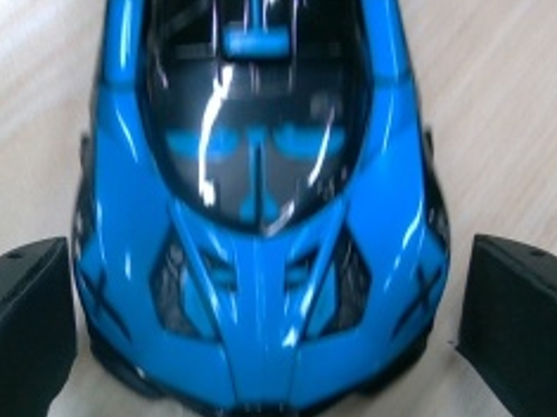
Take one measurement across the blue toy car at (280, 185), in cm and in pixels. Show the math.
Actual span ≈ 5.8 cm
Edge pixels: (81, 185), (437, 185)
Span in the image = 437 - 81 = 356 px
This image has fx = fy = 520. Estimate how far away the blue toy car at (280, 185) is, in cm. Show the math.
Depth = focal length · actual span / span in the image = 520 · 5.8 / 356 = 8.5 cm
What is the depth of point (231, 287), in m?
0.080
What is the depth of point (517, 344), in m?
0.077
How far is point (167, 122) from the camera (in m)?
0.087
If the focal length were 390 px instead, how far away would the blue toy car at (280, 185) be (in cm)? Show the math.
Depth = focal length · actual span / span in the image = 390 · 5.8 / 356 = 6.4 cm
